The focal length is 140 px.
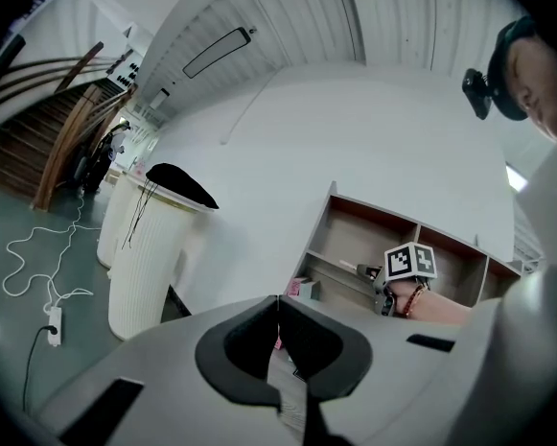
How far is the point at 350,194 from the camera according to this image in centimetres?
59.6

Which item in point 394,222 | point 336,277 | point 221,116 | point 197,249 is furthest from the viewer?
point 221,116

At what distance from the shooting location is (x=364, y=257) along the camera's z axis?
0.501m

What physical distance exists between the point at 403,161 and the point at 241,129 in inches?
46.07

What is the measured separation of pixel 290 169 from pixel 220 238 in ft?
1.860

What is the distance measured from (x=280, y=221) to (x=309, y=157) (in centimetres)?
37.9

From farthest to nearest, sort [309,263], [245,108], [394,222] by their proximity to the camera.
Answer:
[245,108]
[309,263]
[394,222]

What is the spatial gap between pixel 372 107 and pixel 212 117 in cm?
171.9

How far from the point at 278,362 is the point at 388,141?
1026 mm

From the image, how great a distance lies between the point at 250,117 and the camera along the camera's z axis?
3.620ft

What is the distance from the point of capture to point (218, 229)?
2.815 ft

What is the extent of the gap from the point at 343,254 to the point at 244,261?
0.470 m

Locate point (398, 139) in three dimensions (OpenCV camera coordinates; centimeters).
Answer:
(60.8, -43.0, 55.7)

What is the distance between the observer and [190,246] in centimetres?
93.9

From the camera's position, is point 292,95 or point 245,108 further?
point 245,108

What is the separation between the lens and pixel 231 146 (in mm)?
1073

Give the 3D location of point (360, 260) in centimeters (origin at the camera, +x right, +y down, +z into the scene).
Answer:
(31.8, 14.3, 50.4)

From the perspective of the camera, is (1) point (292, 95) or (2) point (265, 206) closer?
(2) point (265, 206)

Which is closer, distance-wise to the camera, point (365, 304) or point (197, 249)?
point (365, 304)

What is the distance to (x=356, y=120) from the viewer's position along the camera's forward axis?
0.685m

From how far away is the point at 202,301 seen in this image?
75.9 cm

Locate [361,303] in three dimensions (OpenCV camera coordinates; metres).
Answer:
(0.312, 0.299, 0.453)

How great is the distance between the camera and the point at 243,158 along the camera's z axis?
95.3 cm
